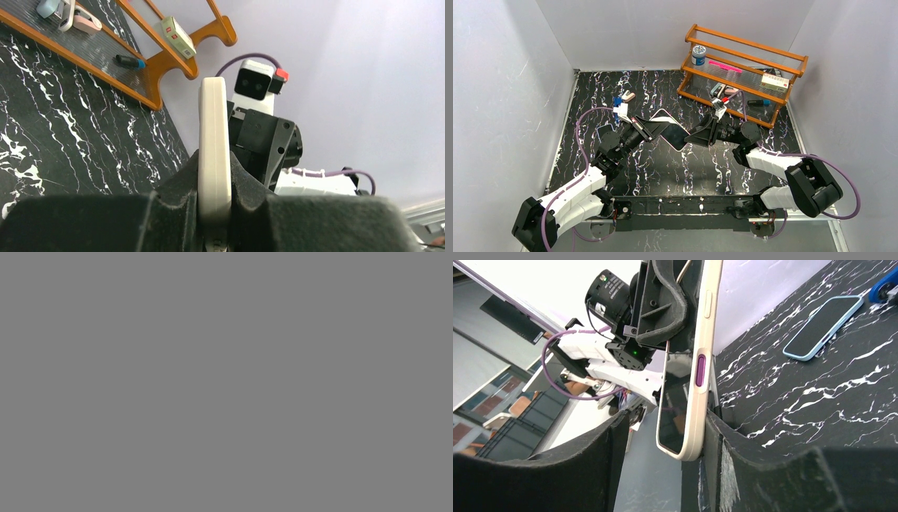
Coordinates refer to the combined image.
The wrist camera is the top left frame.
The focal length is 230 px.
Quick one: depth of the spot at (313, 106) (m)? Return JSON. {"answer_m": 0.706}
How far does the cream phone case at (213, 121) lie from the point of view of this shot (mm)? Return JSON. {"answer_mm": 98}
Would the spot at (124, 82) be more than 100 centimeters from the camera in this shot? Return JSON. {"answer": false}
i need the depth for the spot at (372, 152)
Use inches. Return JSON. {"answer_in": 27.2}
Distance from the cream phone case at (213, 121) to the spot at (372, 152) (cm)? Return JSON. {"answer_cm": 76.6}
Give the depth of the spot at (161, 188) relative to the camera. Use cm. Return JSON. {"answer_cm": 8.6}
